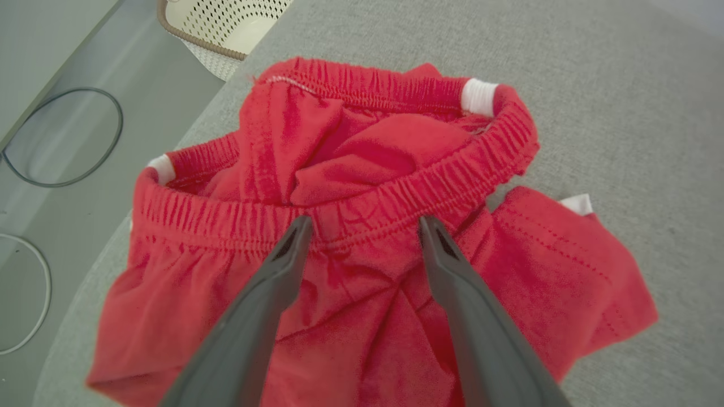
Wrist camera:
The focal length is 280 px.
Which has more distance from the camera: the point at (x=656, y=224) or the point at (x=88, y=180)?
The point at (x=88, y=180)
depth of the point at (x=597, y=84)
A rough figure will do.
Around 14cm
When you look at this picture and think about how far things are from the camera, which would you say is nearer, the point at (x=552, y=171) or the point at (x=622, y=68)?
The point at (x=552, y=171)
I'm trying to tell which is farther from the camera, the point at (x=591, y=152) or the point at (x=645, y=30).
The point at (x=645, y=30)
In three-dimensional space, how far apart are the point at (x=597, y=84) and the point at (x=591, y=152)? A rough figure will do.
Around 4cm
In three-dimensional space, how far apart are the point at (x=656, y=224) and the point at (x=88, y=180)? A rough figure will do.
Around 79cm
